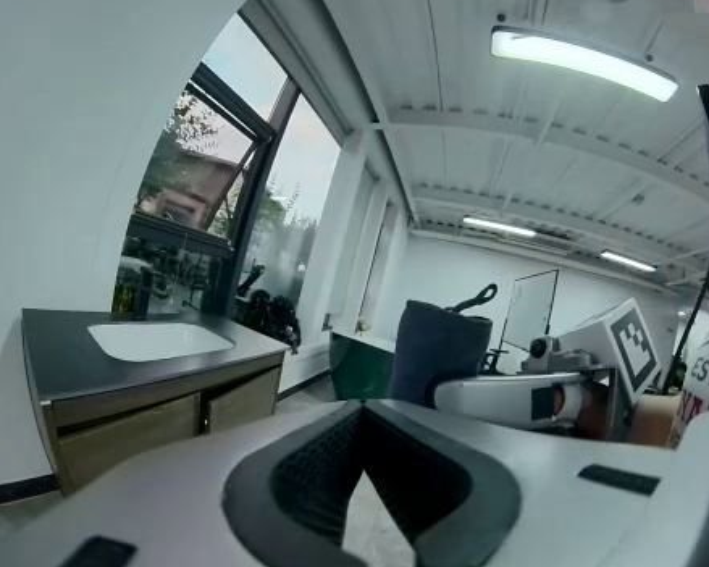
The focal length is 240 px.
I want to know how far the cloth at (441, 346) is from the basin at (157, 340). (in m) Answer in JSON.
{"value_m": 0.87}
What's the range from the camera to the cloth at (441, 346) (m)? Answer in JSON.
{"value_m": 0.14}
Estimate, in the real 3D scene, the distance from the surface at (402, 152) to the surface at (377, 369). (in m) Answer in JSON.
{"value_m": 2.62}
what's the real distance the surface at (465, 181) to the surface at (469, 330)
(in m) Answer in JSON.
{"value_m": 3.85}
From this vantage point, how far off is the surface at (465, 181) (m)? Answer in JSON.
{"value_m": 3.29}
